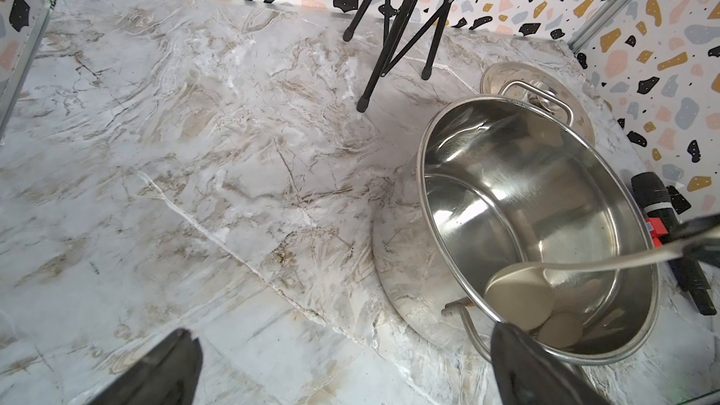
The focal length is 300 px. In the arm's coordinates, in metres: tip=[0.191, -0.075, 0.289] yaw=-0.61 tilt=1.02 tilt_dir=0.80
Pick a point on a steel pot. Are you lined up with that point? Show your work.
Steel pot: at (507, 192)
Where the gripper would land, going straight down: (282, 355)
Offset right in the image ~ 0.314 m
Offset up in the image ~ 0.201 m
Image right, in the arm's axes = (cos(yaw), sin(yaw)) = (cos(-0.61), sin(-0.61)) = (0.820, -0.573)
Image up, in the arm's axes = (-sin(yaw), cos(yaw)) = (0.573, 0.820)
Move = offset right * image right + offset up * image up = 0.314 * (0.820, -0.573) + 0.201 * (0.573, 0.820) = (0.373, -0.015) m
Goal = tip + move = (0.191, -0.075) + (0.373, -0.015) = (0.564, -0.090) m
Distance to move = sqrt(0.373**2 + (-0.015)**2) = 0.373 m
Lined up (within 0.02 m)? 0.373 >= 0.02, so no
